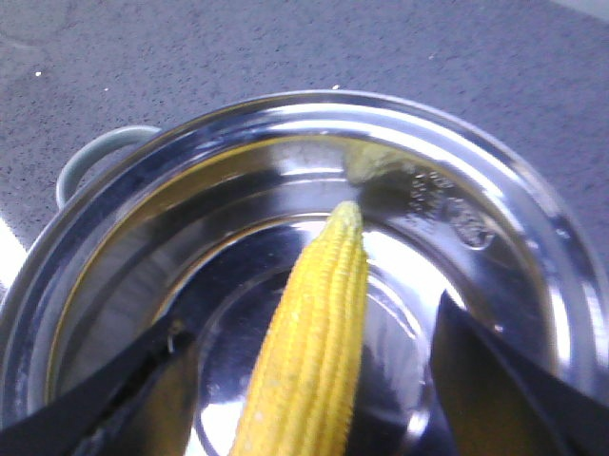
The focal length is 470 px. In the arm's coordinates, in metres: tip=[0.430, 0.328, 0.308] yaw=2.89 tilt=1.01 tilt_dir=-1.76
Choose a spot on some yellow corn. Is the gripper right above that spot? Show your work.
Yellow corn: at (320, 332)
Where the gripper would land: (338, 434)
Offset right in the picture ~ -0.005 m
Offset up in the picture ~ 0.041 m
Picture right, in the arm's axes = (cos(yaw), sin(yaw)) = (cos(2.89), sin(2.89)) = (-0.969, 0.249)
Picture up, in the arm's axes = (-sin(yaw), cos(yaw)) = (-0.249, -0.969)
Move = offset right * picture right + offset up * picture up = -0.005 * (-0.969, 0.249) + 0.041 * (-0.249, -0.969) = (-0.005, -0.041) m
Goal = tip + move = (0.430, 0.328) + (-0.005, -0.041) = (0.425, 0.287) m
Distance to move = sqrt((-0.005)**2 + (-0.041)**2) = 0.041 m
Lined up (within 0.02 m)? 0.041 >= 0.02, so no
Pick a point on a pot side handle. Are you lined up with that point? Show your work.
Pot side handle: at (94, 158)
Where the gripper would land: (338, 434)
Offset right in the picture ~ -0.125 m
Offset up in the picture ~ 0.139 m
Picture right, in the arm's axes = (cos(yaw), sin(yaw)) = (cos(2.89), sin(2.89)) = (-0.969, 0.249)
Picture up, in the arm's axes = (-sin(yaw), cos(yaw)) = (-0.249, -0.969)
Move = offset right * picture right + offset up * picture up = -0.125 * (-0.969, 0.249) + 0.139 * (-0.249, -0.969) = (0.087, -0.166) m
Goal = tip + move = (0.430, 0.328) + (0.087, -0.166) = (0.517, 0.162) m
Distance to move = sqrt(0.087**2 + (-0.166)**2) = 0.187 m
Lined up (within 0.02 m)? 0.187 >= 0.02, so no
